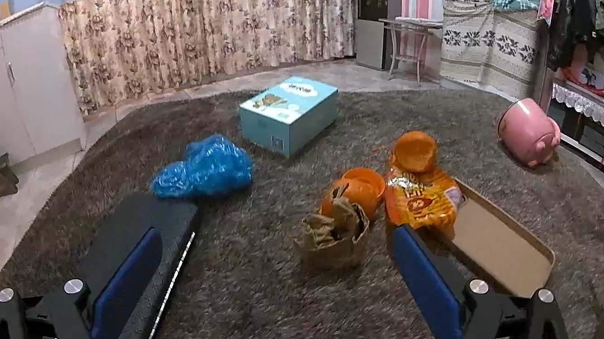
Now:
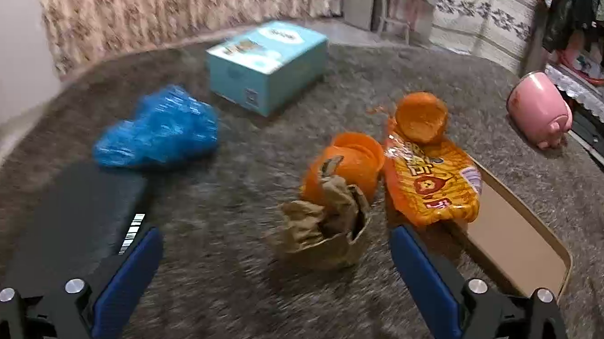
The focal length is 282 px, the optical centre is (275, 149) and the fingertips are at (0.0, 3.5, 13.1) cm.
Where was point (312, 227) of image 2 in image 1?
[327, 233]
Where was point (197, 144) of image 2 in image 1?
[238, 179]
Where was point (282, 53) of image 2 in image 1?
[300, 105]
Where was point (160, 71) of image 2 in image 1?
[195, 120]
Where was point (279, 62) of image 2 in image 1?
[298, 113]
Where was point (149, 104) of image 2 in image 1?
[197, 148]
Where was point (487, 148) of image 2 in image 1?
[478, 173]
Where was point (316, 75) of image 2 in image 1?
[329, 122]
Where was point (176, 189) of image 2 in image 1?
[220, 215]
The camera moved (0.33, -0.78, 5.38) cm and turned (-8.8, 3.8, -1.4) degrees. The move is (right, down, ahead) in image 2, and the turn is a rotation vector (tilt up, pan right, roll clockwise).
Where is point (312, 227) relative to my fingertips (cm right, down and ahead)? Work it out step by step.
In image 1: (327, 233)
Lens distortion: small
Corrected for the turn = (327, 233) rotated by (8.8, -3.8, 1.4) degrees = (305, 188)
Disparity in y = 188 - 227 = -39 px
Pixels from centre = 188 - 149 = 39 px
Depth = (focal length · move down - pixels from centre · move ahead) / disparity = (282 · (-0.78) - 39 · 5.38) / (-39) = (-219.96 - 209.82) / (-39) = -429.78 / (-39) = 11.0 cm
Right of the camera ≈ 1.5 cm
Down from the camera ≈ 3.2 cm
From the fingertips = (right, down, depth) - fingertips = (1.5, 3.2, 11.0) - (0.0, 3.5, 13.1) = (1.5, -0.3, -2.1) cm
Between the fingers? yes
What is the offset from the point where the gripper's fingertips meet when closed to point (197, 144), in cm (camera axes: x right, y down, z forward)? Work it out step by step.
In image 1: (238, 179)
Lens distortion: too large to triangulate
Estimated depth ≈ 18.4 cm
Right of the camera = (x - centre x) · depth / focal length = (197 - 275) · 18.4 / 282 = -5.1 cm
Down from the camera = (y - centre y) · depth / focal length = (144 - 149) · 18.4 / 282 = -0.3 cm
From the fingertips = (right, down, depth) - fingertips = (-5.1, -0.3, 18.4) - (0.0, 3.5, 13.1) = (-5.1, -3.8, 5.3) cm
Between the fingers? no
